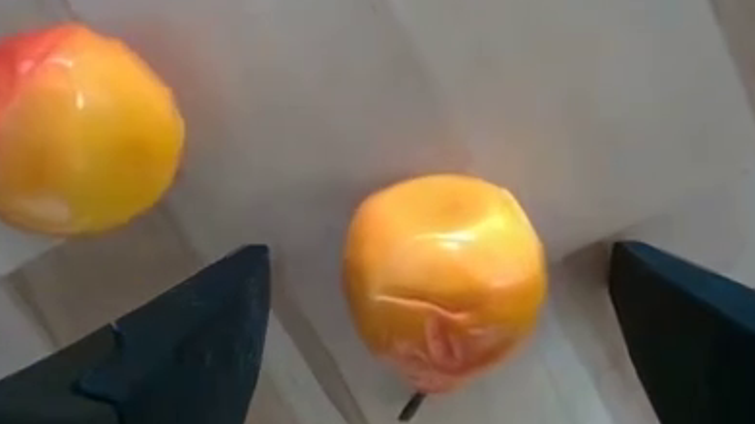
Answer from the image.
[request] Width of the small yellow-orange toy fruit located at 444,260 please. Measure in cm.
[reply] Approximately 3.0 centimetres
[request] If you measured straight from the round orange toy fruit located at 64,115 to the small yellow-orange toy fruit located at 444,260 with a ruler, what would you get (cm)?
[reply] Approximately 5.5 centimetres
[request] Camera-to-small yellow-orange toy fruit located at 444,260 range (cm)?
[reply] Approximately 8.8 centimetres
